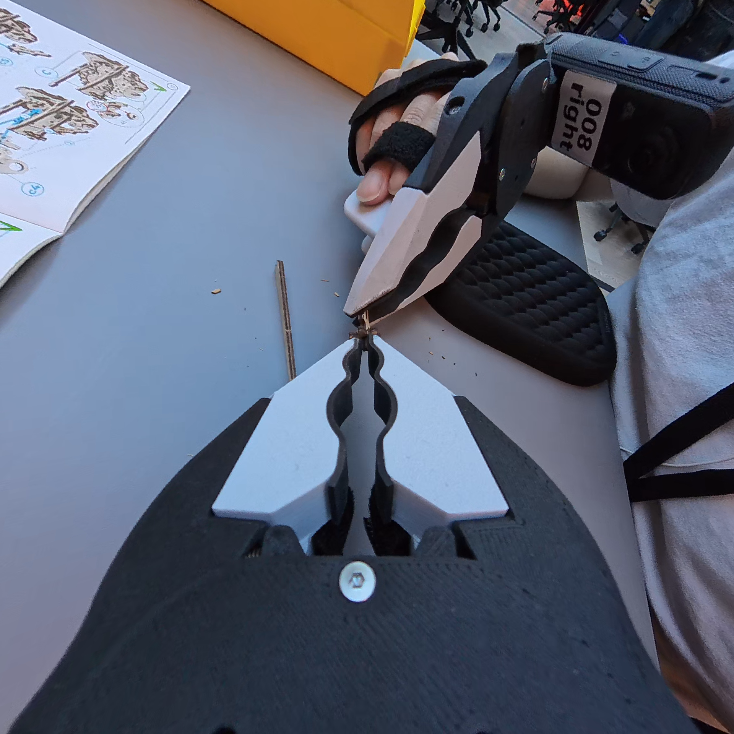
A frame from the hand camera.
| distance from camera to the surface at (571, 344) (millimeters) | 227 |
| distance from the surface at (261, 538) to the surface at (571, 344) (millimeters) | 244 |
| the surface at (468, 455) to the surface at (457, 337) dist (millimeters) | 150 |
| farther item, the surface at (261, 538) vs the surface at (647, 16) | surface at (647, 16) |
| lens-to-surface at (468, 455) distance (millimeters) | 76 |
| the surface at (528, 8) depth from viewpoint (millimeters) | 3638 |
